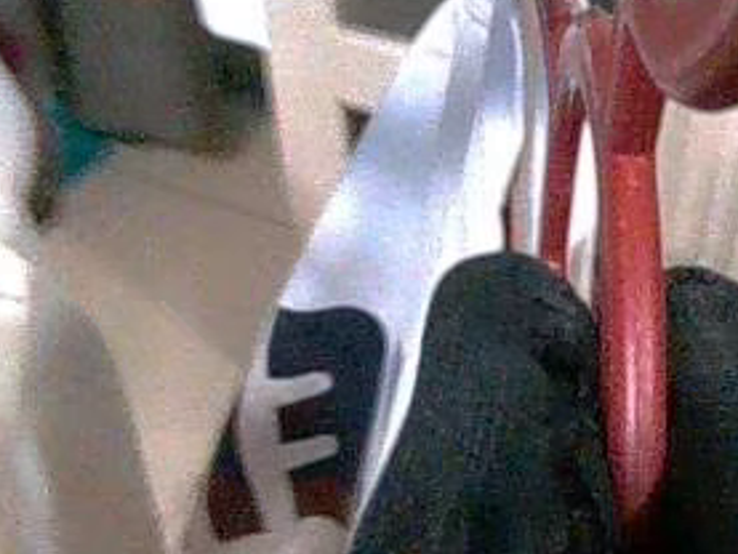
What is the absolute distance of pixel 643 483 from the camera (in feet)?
0.224

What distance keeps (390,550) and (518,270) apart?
2.8cm

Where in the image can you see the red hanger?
[680, 30]

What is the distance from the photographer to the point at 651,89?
72 millimetres

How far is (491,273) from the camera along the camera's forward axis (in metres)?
0.085

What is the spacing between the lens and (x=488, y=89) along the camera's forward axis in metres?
0.170

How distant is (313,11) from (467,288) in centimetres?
78.6

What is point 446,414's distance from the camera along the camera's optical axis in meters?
0.071

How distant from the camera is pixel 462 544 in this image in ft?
0.203

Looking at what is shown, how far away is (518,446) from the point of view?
6.6cm

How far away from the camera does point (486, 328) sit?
7.7cm

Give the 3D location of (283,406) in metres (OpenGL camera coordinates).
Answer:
(-0.024, -0.037, -0.323)

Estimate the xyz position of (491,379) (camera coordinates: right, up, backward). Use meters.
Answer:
(0.008, -0.007, -0.072)
